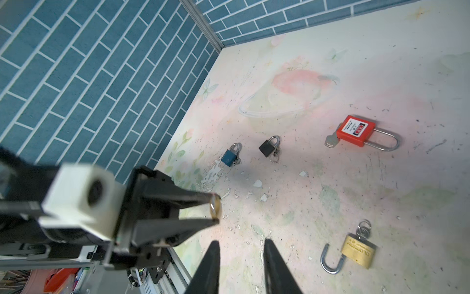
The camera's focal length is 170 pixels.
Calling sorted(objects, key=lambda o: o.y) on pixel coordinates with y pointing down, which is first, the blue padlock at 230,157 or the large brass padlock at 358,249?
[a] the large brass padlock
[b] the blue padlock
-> [b]
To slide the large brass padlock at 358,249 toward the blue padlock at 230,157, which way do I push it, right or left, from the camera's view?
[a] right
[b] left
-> [b]
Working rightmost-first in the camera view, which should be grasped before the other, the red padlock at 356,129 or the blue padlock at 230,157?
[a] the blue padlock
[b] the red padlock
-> [b]
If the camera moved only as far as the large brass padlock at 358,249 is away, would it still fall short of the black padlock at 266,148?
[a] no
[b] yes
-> [b]
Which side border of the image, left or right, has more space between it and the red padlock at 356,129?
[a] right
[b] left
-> [b]
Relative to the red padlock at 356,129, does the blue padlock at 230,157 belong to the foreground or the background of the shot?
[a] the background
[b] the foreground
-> [a]
